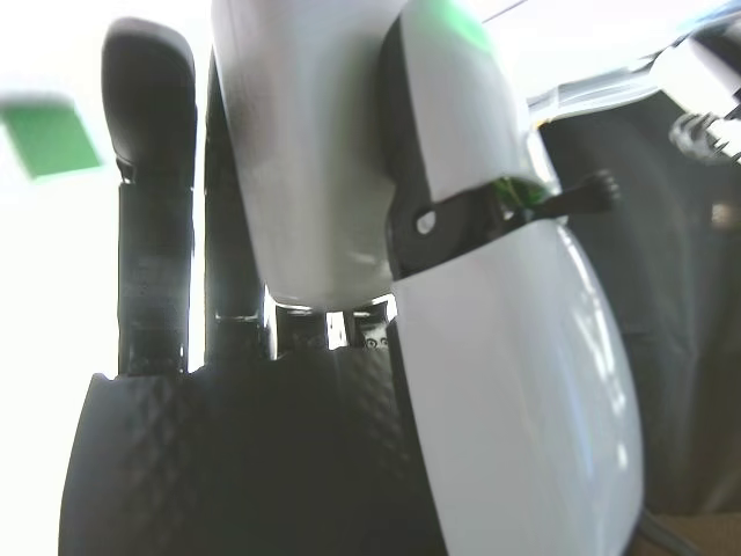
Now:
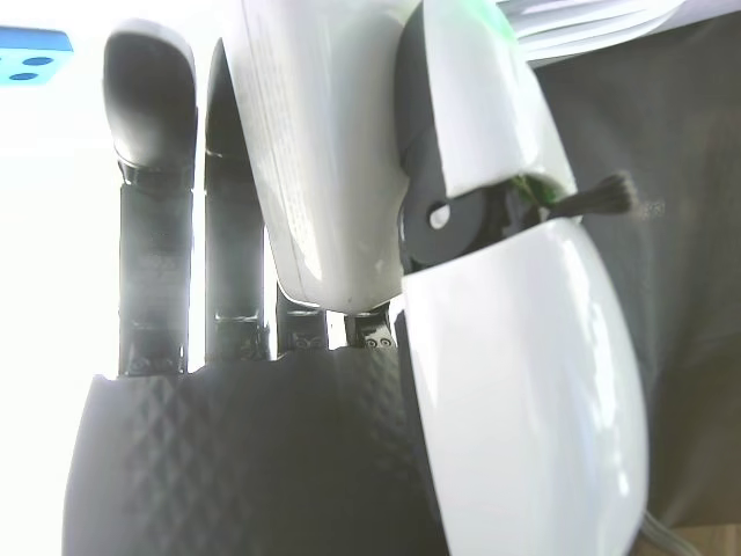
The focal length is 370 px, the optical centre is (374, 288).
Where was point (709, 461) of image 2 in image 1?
out of view
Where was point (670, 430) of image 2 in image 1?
[711, 417]
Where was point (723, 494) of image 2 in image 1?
out of view
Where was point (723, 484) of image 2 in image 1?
out of view
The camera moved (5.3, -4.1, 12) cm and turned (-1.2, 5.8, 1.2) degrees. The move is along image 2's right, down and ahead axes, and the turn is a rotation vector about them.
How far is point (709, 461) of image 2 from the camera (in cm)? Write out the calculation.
In image 1: out of view, so can't triangulate
Estimated depth ≈ 72.1 cm
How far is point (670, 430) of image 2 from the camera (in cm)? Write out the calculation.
In image 1: (711, 417)
Lens distortion: too large to triangulate
Estimated depth ≈ 74.2 cm
